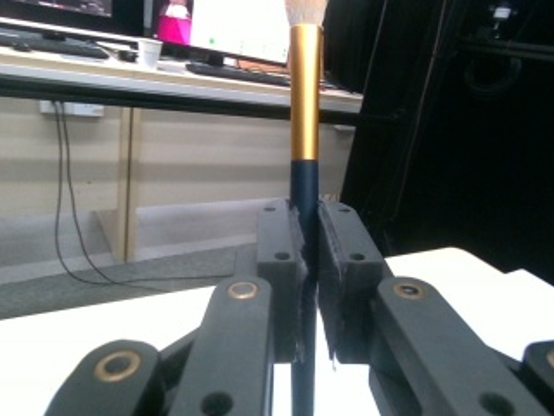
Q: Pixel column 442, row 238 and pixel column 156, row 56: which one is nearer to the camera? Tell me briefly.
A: The nearer one is pixel column 156, row 56.
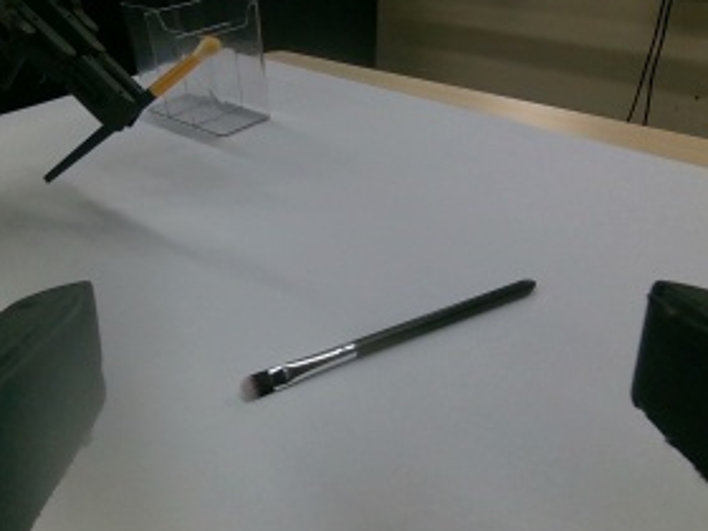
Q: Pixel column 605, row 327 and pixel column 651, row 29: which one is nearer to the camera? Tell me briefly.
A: The nearer one is pixel column 605, row 327.
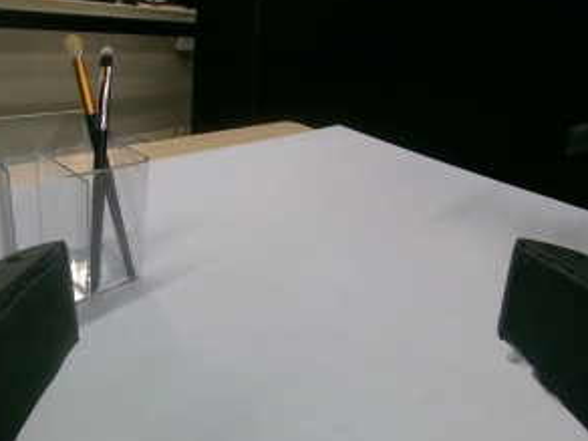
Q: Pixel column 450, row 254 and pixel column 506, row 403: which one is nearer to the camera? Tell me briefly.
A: The nearer one is pixel column 506, row 403.
